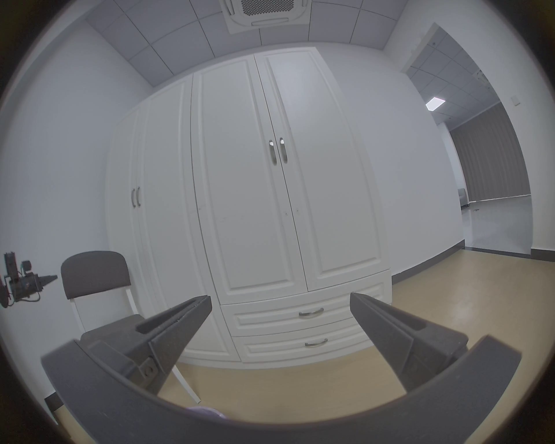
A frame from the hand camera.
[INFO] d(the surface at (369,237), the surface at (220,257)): 0.640 metres
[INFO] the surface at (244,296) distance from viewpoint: 0.602 metres
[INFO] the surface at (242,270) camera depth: 0.604 metres
